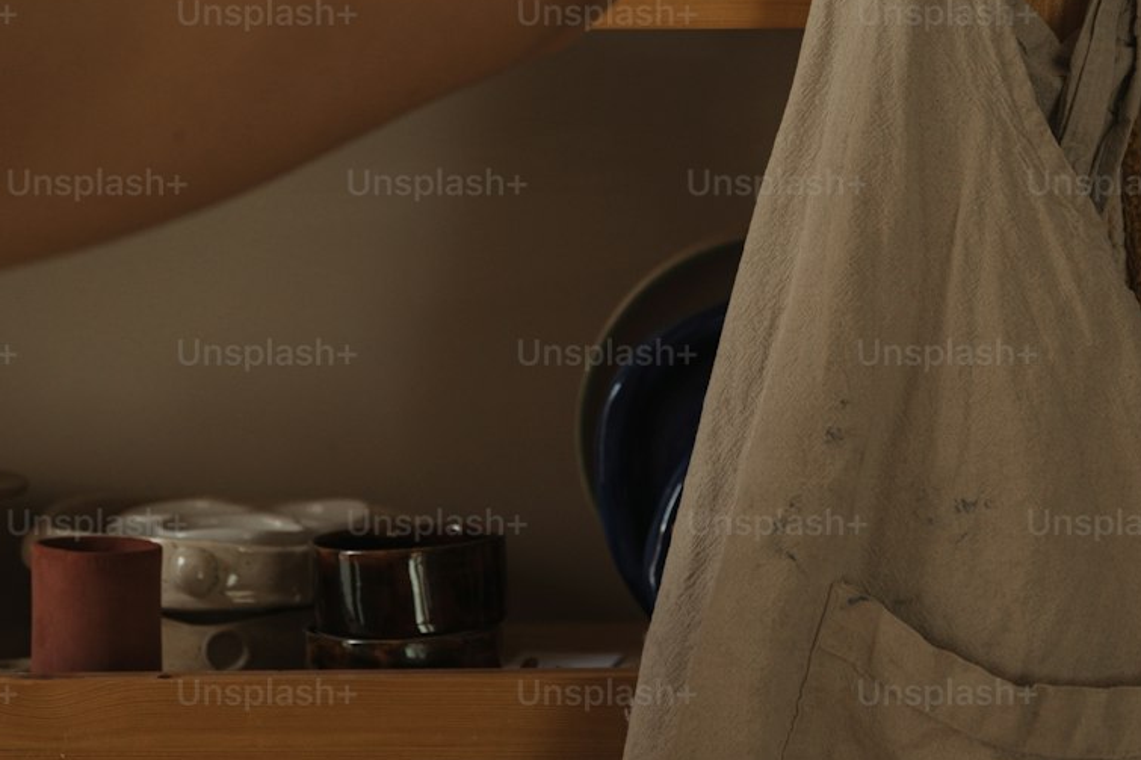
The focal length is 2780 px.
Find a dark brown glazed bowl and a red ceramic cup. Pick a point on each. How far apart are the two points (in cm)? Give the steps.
Dark brown glazed bowl: pixel (407, 650), depth: about 137.3 cm
Red ceramic cup: pixel (95, 605), depth: about 135.5 cm
Difference in the image plane: about 15.2 cm
Depth difference = 137.3 - 135.5 = 1.8 cm
Total distance = sqrt(difference in the image plane^2 + depth difference^2) = sqrt(15.2^2 + 1.8^2) = 15.3 cm
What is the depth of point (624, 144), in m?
1.679
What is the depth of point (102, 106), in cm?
89.0
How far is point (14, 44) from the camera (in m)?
0.887
